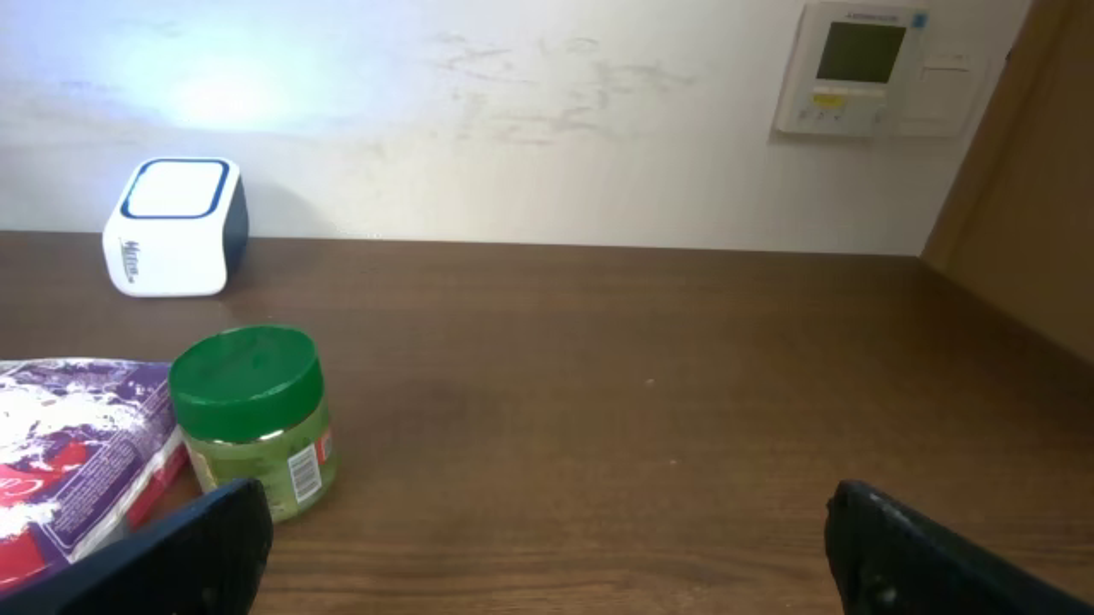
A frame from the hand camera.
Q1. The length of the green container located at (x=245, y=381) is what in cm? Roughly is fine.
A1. 10 centimetres

